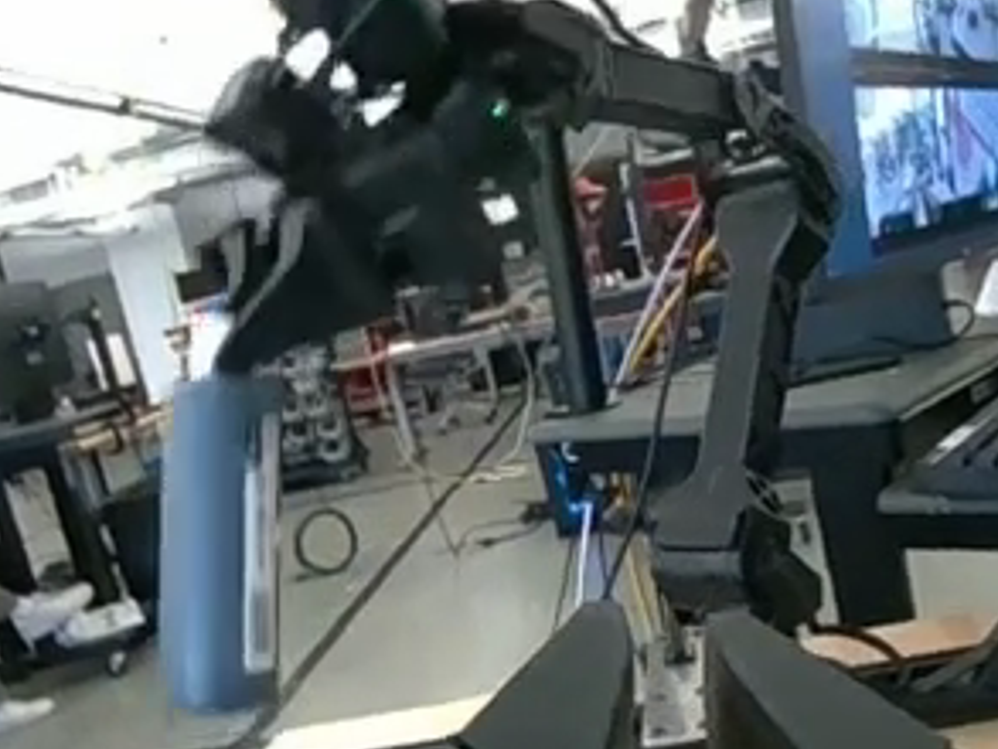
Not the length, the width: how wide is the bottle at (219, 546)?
45 millimeters

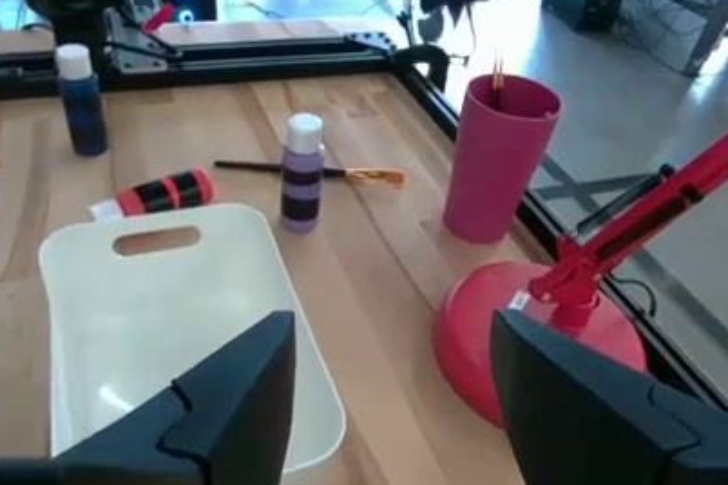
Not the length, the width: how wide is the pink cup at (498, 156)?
64 millimeters

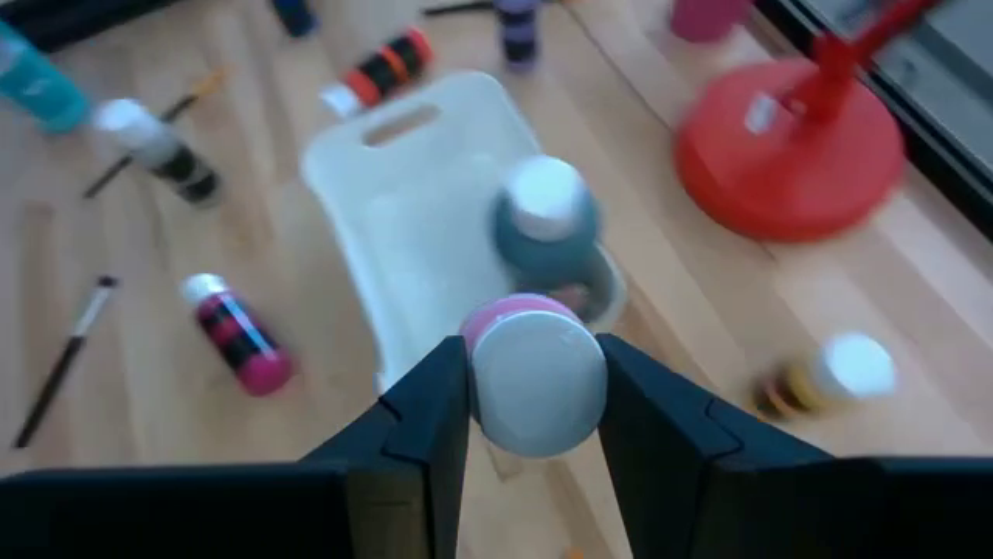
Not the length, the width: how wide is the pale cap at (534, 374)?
24 millimeters

